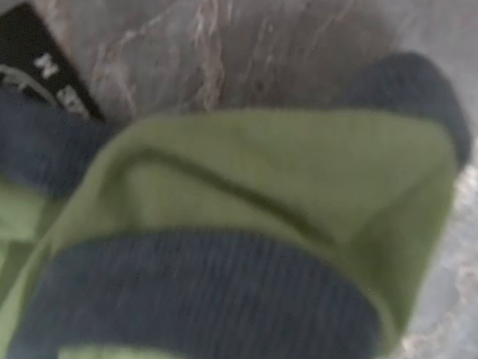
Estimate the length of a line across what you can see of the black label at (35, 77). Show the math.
Physical size ~ 1.4 cm
Opposite edges: (14, 92), (66, 57)
Size in pixels = sqrt((66 - 14)**2 + (92 - 57)**2) = 63 px
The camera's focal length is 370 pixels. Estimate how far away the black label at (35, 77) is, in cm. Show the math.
Distance from the camera = focal length * physical size / size in pixels = 370 * 1.4 / 63 = 8.2 cm
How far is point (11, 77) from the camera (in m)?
0.084
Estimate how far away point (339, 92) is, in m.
0.077
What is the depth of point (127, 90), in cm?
8.4
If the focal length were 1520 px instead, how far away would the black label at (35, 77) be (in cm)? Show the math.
Distance from the camera = focal length * physical size / size in pixels = 1520 * 1.4 / 63 = 33.8 cm
